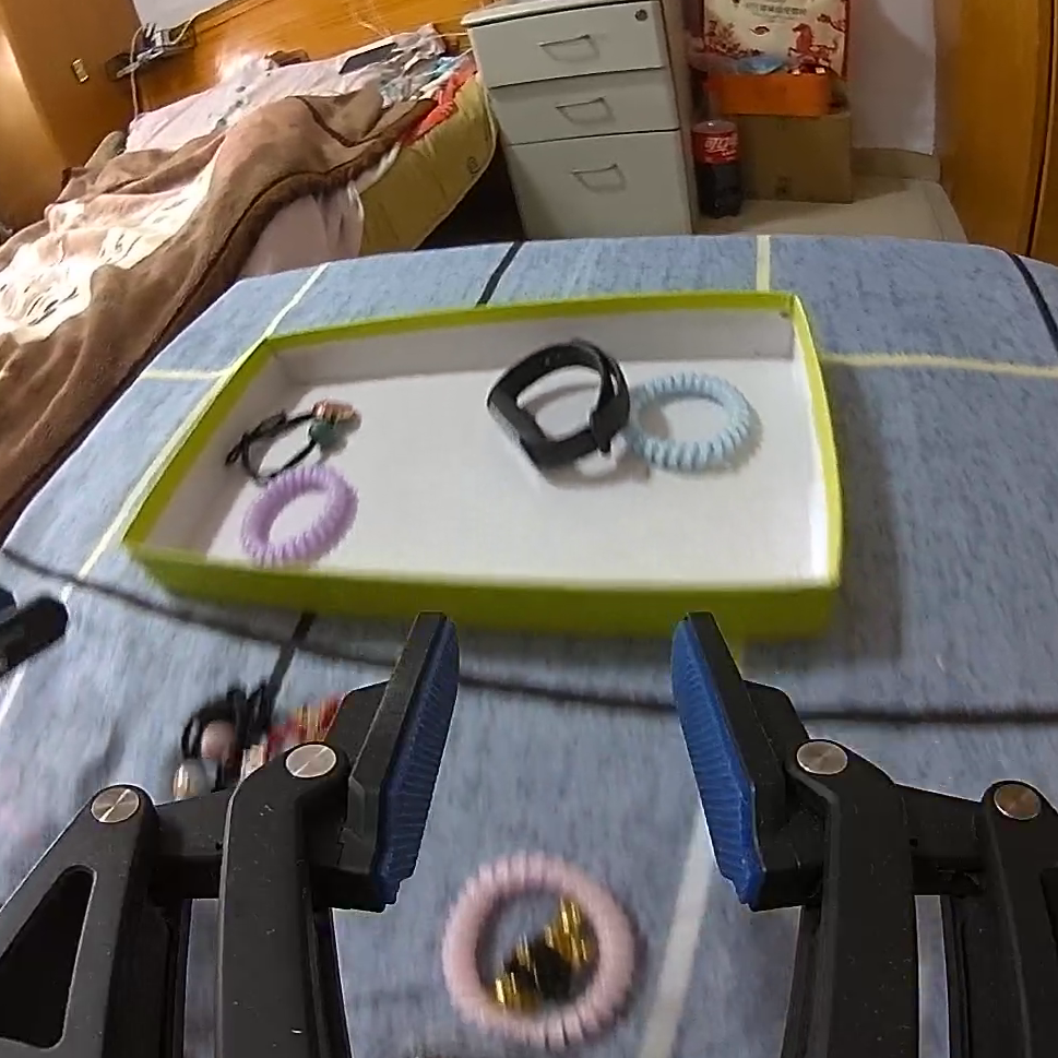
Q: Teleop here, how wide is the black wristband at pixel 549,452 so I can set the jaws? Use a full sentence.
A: The real width of the black wristband at pixel 549,452 is roughly 5.2 cm.
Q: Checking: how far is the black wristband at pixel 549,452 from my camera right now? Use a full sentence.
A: The distance from the camera to the black wristband at pixel 549,452 is 25.6 cm.
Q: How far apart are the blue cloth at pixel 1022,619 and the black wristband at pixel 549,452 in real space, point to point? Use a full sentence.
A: Measured in 3D, the distance from the blue cloth at pixel 1022,619 to the black wristband at pixel 549,452 is 18.2 cm.
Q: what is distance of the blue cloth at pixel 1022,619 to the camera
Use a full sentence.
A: The distance between the lens and the blue cloth at pixel 1022,619 is 17.8 cm.
